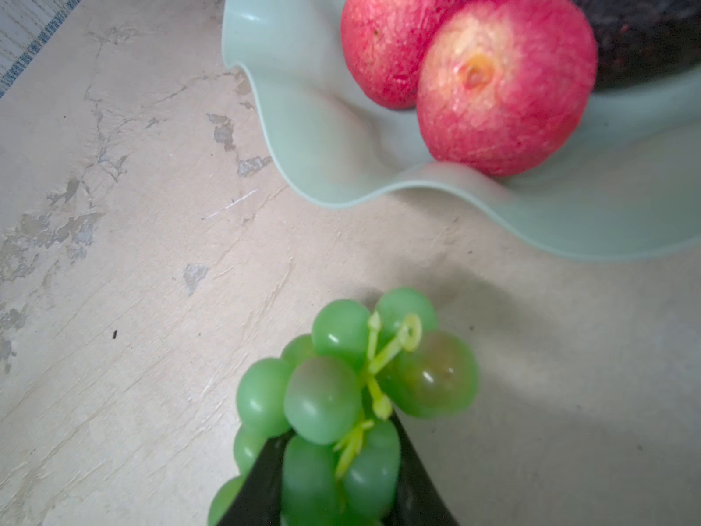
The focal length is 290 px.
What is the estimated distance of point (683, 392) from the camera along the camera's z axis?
100 millimetres

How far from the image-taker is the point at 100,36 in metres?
0.28

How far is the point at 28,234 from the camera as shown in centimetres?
22.2

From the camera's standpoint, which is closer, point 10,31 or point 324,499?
point 324,499

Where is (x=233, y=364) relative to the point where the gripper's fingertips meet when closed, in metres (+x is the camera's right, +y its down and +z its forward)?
(-0.053, -0.002, 0.050)

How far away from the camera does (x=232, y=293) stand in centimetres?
15.7

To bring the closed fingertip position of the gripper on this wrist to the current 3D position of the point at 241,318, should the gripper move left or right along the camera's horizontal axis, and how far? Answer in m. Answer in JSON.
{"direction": "left", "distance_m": 0.051}

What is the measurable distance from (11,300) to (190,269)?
15.9 cm

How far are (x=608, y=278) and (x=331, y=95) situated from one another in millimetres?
138

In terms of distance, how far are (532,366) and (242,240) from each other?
5.80 inches

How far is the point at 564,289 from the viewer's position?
117 mm

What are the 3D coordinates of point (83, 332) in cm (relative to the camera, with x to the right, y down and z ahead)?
(-16.6, 4.1, 17.7)

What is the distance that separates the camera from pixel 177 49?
9.45 inches

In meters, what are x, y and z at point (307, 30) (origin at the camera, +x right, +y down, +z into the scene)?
(-0.022, -0.110, 0.147)

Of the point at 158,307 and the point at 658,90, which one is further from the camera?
the point at 158,307

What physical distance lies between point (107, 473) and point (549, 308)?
0.22 metres

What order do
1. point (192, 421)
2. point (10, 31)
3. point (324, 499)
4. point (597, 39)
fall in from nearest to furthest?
1. point (324, 499)
2. point (597, 39)
3. point (192, 421)
4. point (10, 31)

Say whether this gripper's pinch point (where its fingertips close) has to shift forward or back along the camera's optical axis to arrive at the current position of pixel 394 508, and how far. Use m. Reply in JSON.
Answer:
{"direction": "back", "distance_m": 0.026}

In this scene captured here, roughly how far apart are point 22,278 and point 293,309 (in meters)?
0.23

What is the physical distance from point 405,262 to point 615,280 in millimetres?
76

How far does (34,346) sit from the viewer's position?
7.29 inches

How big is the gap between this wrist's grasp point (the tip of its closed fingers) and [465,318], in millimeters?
66

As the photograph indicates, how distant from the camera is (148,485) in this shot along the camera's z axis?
0.455ft

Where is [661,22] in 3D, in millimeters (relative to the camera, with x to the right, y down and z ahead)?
(93, -68, 92)

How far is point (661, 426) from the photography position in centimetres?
9.9

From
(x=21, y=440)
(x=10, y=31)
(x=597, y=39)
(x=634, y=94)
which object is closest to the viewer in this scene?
(x=597, y=39)
